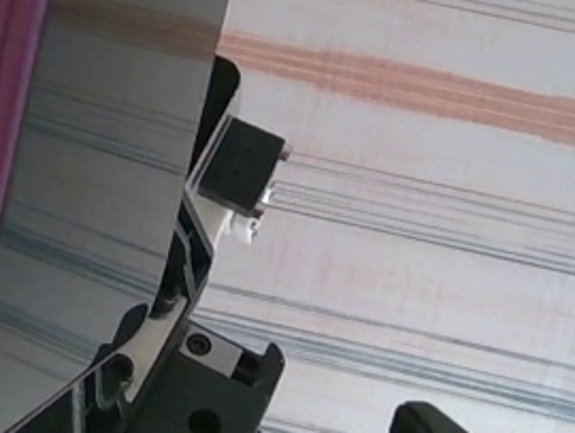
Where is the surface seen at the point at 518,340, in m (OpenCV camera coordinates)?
(0.183, 0.098, 0.714)

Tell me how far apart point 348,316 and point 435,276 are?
0.078m

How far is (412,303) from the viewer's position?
2.318ft

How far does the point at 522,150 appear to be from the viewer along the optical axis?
0.711 meters

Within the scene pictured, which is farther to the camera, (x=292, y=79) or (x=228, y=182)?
(x=292, y=79)

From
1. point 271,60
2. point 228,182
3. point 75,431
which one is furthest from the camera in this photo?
point 271,60

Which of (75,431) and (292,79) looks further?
(292,79)

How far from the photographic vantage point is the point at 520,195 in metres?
0.712

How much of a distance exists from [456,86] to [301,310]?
8.80 inches

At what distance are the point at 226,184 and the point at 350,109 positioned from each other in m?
0.486

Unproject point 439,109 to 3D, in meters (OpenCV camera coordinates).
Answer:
(0.123, -0.089, 0.705)

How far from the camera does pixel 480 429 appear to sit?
71.3 centimetres

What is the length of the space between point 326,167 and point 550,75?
0.197 meters

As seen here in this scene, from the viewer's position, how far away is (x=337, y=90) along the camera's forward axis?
27.44 inches

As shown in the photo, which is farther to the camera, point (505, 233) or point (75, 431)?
point (505, 233)

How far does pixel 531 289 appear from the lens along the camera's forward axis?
0.714 metres

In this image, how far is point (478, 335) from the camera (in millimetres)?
711

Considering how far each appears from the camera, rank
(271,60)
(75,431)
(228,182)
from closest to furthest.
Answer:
(75,431) < (228,182) < (271,60)

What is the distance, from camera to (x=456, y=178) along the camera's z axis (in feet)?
2.320

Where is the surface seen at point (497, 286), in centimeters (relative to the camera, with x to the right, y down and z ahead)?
(16.7, 5.5, 71.2)

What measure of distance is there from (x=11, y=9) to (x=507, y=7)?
67.8 centimetres

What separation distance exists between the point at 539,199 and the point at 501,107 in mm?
80

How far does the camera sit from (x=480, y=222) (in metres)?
0.710
